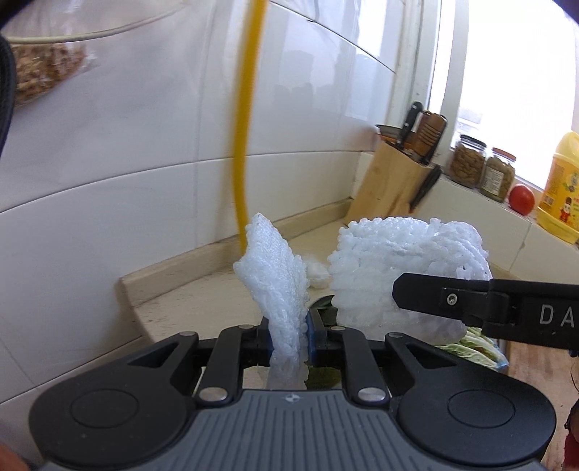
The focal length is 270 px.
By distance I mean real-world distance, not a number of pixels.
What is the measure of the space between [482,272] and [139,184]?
0.323 meters

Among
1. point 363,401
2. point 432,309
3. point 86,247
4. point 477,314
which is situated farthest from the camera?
point 86,247

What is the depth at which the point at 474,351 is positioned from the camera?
229 millimetres

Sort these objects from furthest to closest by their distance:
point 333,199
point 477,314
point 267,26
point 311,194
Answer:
point 333,199 > point 311,194 > point 267,26 > point 477,314

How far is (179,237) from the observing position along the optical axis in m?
0.347

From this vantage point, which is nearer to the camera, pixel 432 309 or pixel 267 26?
pixel 432 309

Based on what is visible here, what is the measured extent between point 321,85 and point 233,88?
0.639ft

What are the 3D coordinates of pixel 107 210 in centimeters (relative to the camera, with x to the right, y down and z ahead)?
(-20.5, -4.5, 24.9)

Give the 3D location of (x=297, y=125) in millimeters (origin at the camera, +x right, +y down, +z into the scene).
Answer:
(11, -213, 424)

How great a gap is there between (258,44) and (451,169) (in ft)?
1.630

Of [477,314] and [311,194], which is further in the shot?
[311,194]

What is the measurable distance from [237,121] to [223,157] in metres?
0.053

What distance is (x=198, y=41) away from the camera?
0.751 feet

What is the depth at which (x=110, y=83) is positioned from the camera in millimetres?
185

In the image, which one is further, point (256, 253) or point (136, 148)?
point (136, 148)

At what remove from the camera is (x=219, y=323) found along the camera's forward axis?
1.037 feet

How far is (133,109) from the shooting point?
22.1 centimetres

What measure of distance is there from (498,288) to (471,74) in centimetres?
75.0

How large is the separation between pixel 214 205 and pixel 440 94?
2.296 ft

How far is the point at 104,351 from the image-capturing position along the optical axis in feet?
1.001

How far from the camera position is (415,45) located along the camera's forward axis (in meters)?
0.549

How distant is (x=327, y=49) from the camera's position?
38.3cm

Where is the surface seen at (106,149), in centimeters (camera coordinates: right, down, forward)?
(-19.2, -10.6, 21.8)
